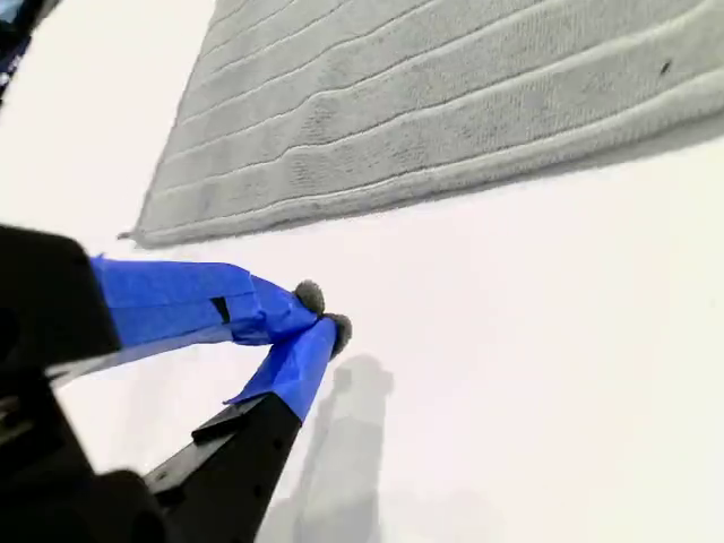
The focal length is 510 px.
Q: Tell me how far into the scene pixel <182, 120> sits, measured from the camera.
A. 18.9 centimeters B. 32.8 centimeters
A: B.
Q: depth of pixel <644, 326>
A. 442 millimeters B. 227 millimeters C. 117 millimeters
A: C.
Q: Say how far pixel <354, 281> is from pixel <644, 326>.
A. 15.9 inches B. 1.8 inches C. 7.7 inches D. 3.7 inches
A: D.
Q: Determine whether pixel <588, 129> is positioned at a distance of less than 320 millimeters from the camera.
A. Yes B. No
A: A.
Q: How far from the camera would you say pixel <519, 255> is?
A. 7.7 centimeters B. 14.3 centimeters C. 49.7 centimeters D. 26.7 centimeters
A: B.
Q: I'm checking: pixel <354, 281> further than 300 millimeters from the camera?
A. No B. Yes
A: A.
